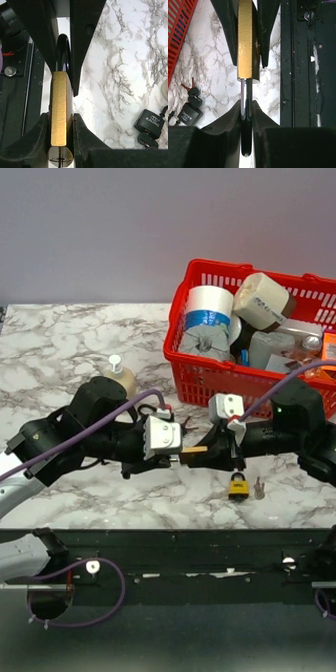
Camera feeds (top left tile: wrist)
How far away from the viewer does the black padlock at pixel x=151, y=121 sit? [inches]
16.2 inches

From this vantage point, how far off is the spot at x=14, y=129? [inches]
15.6 inches

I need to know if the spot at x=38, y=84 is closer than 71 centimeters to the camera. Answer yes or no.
yes

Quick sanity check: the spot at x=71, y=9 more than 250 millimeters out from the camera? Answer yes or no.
no

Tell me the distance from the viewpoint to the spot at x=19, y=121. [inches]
16.0 inches

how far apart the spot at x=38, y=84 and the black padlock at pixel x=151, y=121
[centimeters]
28.0 centimeters

